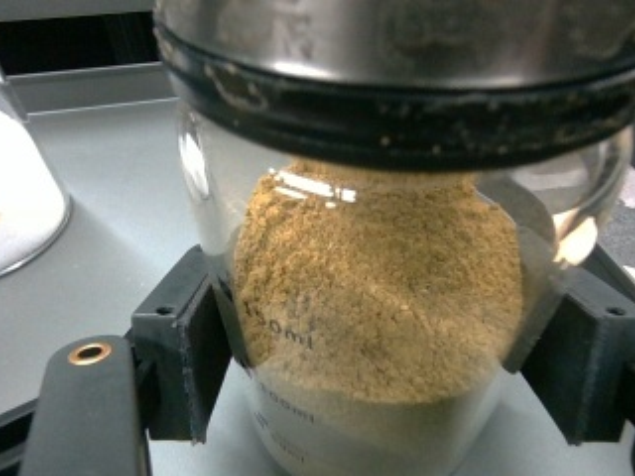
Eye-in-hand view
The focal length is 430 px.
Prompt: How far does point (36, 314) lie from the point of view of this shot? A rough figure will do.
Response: Seen from the camera, point (36, 314) lies at a depth of 19 centimetres.

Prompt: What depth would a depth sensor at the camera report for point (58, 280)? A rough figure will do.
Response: Point (58, 280) lies at roughly 20 centimetres from the camera.

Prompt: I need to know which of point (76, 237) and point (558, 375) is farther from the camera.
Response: Comparing point (76, 237) with point (558, 375), the object at greater depth is point (76, 237).

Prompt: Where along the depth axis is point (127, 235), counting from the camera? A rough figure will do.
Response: Measured from the camera, point (127, 235) is 22 centimetres away.

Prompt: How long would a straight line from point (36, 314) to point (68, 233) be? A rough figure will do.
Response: Between point (36, 314) and point (68, 233), the distance is 5 centimetres.

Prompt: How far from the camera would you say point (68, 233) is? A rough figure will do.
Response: The depth at point (68, 233) is 23 centimetres.

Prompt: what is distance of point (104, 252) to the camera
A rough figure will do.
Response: The camera is separated from point (104, 252) by 21 centimetres.

